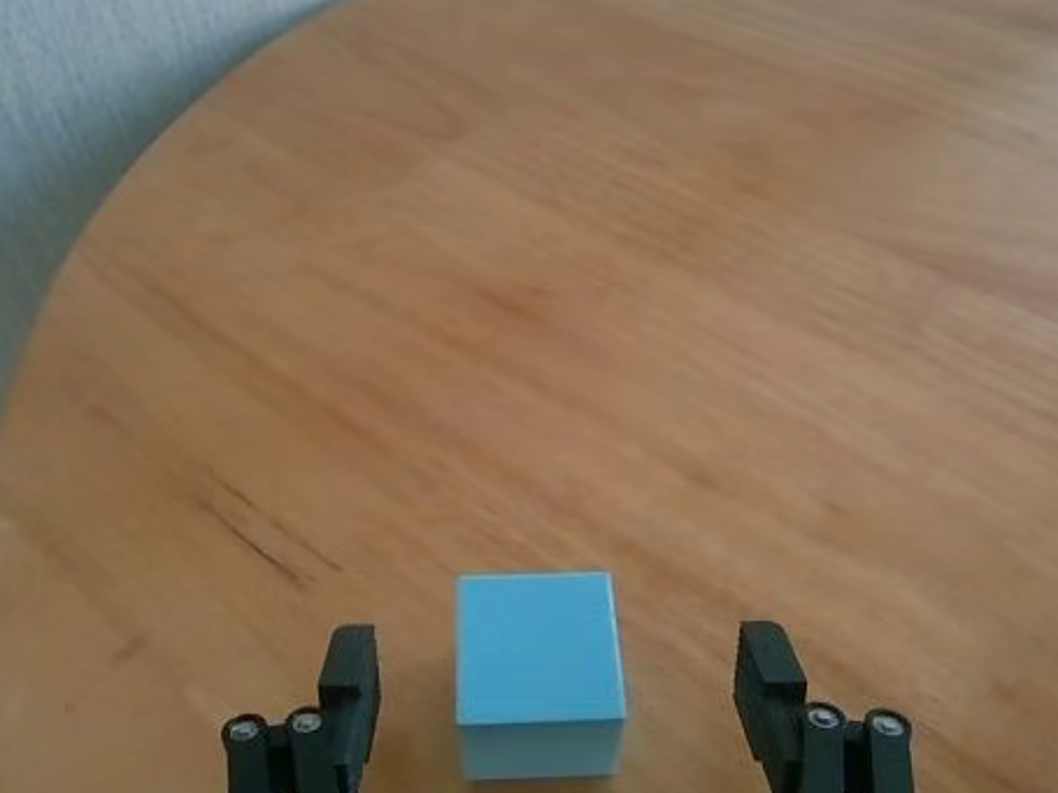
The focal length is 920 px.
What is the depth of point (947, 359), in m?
0.251
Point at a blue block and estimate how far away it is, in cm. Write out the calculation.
Pixel: (540, 682)
Opposite edges: (540, 573), (540, 775)
Size in the image = 775 − 573 = 202 px
Real size ≈ 3.9 cm
Depth = focal length × real size / size in the image = 920 × 3.9 / 202 = 17.8 cm
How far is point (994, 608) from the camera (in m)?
0.202
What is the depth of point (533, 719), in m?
0.160
